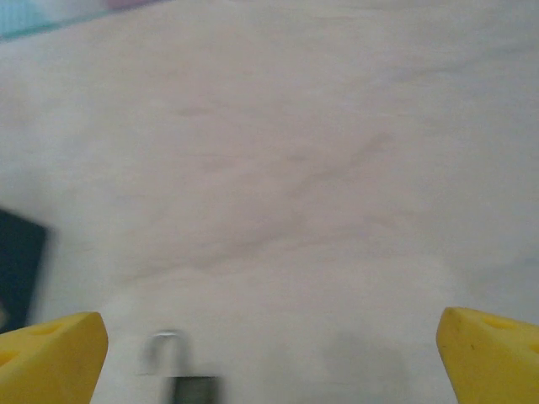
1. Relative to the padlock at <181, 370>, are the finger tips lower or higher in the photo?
higher
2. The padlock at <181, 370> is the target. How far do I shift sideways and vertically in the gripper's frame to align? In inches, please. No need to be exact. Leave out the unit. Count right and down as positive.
-2, 5
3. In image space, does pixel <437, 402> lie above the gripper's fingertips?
no
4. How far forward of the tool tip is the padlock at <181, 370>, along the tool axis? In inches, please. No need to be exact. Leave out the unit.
3
